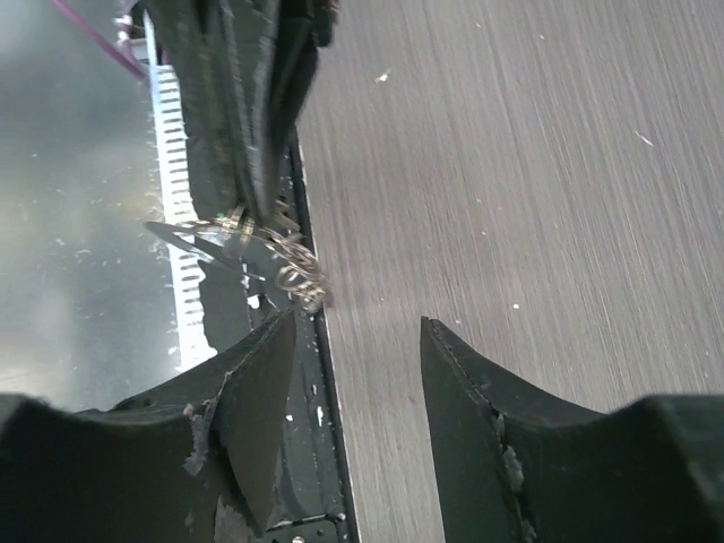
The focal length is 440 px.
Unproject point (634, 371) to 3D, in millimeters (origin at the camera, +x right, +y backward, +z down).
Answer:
(271, -441, 101)

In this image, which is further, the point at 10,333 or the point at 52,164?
the point at 52,164

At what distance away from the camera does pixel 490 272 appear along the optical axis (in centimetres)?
44.7

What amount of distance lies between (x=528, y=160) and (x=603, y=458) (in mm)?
471

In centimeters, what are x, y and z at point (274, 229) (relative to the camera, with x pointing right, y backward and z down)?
(-3.6, -17.9, -1.7)

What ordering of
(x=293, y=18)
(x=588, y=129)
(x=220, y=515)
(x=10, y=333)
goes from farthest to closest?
(x=588, y=129) > (x=10, y=333) > (x=293, y=18) > (x=220, y=515)

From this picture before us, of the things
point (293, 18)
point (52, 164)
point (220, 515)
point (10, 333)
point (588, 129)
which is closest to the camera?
point (220, 515)

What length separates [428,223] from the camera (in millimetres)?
451

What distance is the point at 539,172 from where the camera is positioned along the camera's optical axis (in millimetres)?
466

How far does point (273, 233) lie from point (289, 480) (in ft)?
1.005

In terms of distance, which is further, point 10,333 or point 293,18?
point 10,333

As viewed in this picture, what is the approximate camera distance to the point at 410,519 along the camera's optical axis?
0.407 meters

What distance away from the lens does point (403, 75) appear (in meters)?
0.474

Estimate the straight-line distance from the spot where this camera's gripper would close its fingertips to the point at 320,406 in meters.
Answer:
0.292

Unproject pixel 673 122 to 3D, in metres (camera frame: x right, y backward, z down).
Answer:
(0.344, -0.486, -0.164)

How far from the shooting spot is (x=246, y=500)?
9.0 centimetres

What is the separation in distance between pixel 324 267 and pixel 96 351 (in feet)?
0.744

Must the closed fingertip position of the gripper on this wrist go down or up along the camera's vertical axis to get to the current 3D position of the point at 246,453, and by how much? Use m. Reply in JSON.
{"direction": "down", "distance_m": 0.019}

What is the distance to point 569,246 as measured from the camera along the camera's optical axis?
0.457m

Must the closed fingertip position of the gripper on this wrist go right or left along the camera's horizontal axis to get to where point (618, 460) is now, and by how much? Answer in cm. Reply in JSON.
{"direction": "right", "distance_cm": 2.6}

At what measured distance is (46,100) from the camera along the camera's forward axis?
0.446m

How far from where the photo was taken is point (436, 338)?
0.118m

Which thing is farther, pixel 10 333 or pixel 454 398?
pixel 10 333

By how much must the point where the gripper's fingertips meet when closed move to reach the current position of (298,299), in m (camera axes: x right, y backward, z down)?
(-0.061, -0.283, 0.010)

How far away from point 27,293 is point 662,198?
0.649 meters

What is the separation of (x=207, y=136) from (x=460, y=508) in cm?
13.6
